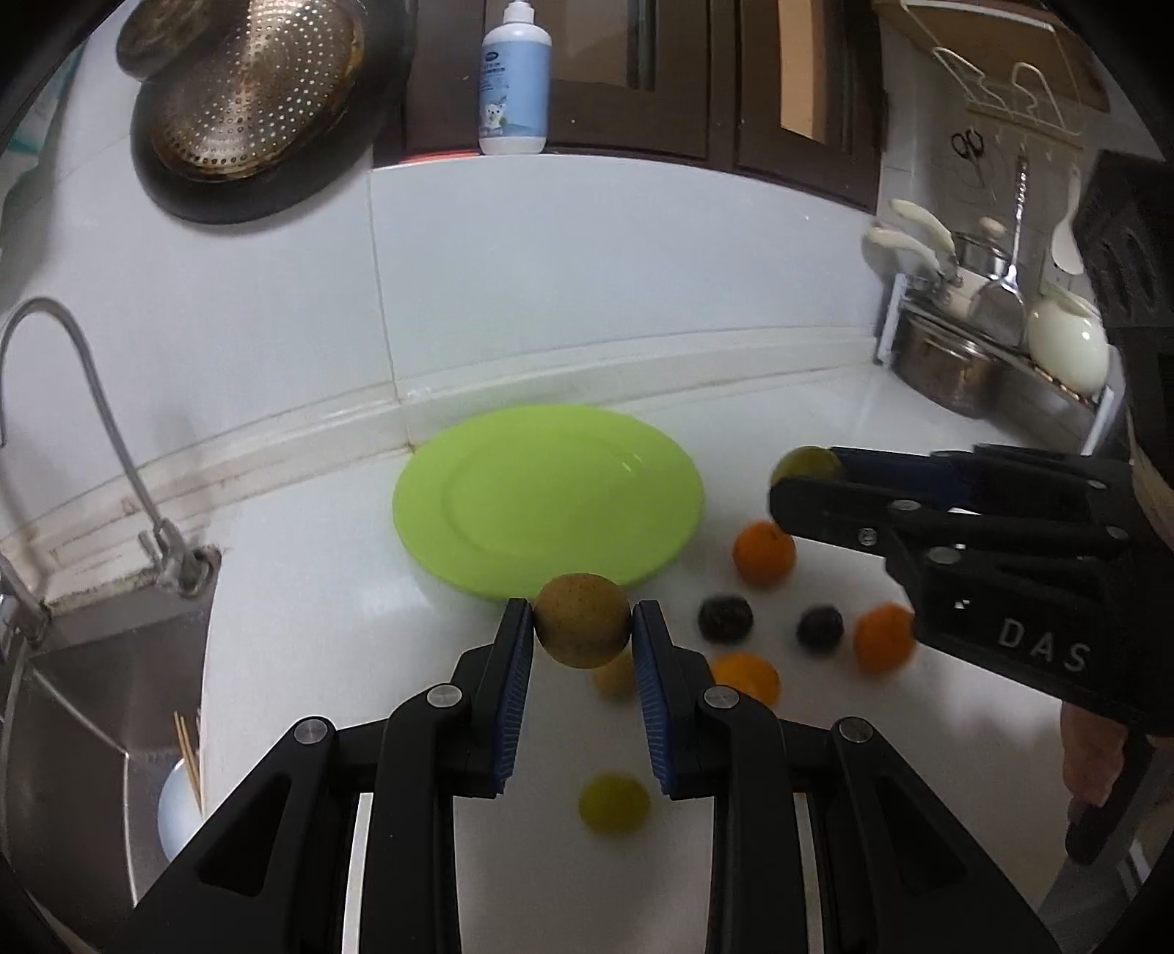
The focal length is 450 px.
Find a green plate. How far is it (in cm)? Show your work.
Position in the image: (519, 498)
Edge pixels: (394, 520), (700, 478)
Span in pixels = √((700 − 394)² + (520 − 478)²) = 309 px
True span ≈ 21.6 cm
Depth = focal length × true span / span in pixels = 450 × 21.6 / 309 = 31.5 cm
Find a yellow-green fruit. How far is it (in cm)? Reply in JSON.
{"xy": [613, 803], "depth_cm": 14.6}
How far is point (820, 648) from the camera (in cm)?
21.4
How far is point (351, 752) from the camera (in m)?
0.07
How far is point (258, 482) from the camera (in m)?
0.33
